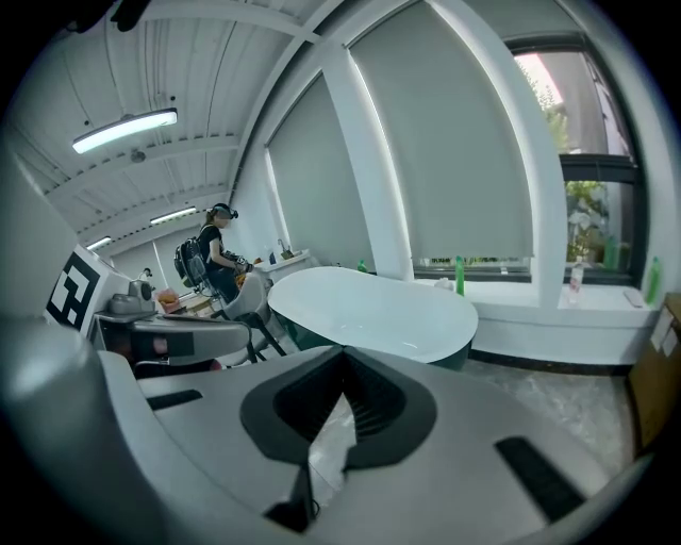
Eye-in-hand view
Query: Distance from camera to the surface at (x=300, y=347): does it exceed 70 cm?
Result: yep
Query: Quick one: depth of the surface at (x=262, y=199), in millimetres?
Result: 2205
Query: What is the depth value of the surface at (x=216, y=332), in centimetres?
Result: 10.1
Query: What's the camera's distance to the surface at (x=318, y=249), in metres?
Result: 1.841
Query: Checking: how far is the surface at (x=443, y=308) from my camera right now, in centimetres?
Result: 70.8
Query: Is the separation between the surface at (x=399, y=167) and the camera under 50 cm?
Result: nope
